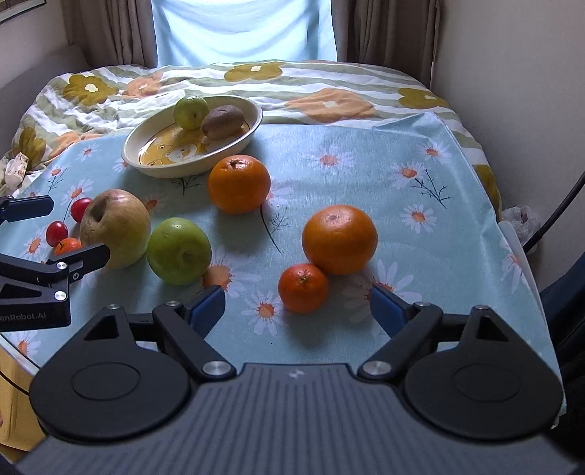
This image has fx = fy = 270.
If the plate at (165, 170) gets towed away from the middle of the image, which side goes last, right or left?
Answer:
right
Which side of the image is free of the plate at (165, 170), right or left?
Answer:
right
